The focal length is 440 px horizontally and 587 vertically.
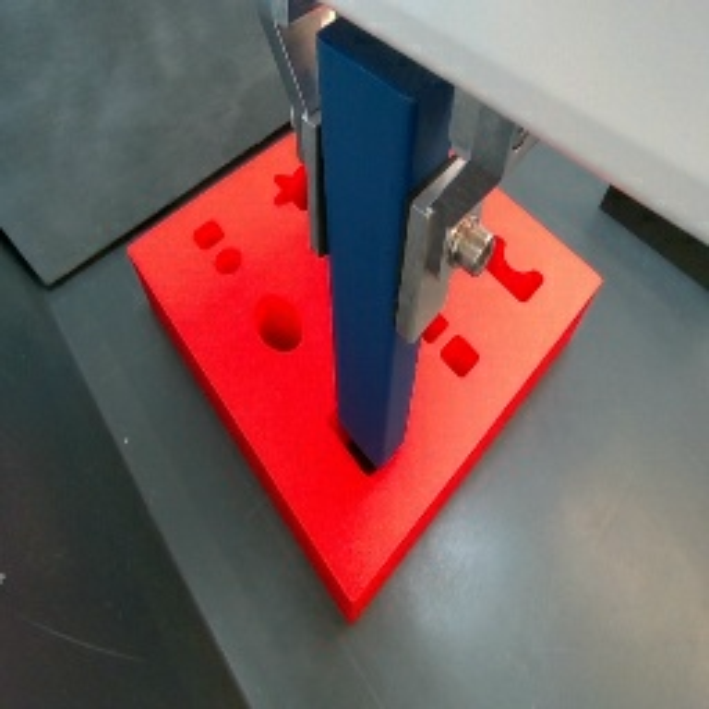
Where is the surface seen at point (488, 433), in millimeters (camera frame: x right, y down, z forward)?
(81, 32, 247)

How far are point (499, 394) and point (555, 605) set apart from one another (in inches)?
3.77

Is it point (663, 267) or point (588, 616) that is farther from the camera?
point (663, 267)

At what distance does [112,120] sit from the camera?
0.344 metres

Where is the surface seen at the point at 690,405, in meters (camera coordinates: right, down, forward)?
(0.242, 0.025, 0.302)

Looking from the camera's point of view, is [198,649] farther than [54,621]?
Yes

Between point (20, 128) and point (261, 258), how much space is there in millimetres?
201

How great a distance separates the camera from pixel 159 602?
21.6 cm

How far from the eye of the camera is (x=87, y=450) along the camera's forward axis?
248 millimetres

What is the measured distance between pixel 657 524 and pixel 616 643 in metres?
0.066

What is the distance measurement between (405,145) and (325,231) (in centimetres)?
5.4

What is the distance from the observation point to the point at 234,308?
0.270 m

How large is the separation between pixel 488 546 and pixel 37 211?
36.7 centimetres

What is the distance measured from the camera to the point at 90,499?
0.219 m

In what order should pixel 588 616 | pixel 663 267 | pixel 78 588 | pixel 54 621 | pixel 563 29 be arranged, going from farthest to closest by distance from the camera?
pixel 663 267, pixel 588 616, pixel 78 588, pixel 54 621, pixel 563 29

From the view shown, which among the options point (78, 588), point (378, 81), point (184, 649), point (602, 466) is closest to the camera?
point (378, 81)

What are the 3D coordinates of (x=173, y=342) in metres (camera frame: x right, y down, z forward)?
(-0.127, -0.009, 0.318)

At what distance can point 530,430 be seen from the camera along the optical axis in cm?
29.1

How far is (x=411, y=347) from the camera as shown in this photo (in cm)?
16.5

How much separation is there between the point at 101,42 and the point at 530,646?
1.424 ft

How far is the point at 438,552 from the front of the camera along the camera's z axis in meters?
0.257

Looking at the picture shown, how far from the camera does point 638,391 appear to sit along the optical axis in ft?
1.005

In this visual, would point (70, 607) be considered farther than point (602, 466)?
No
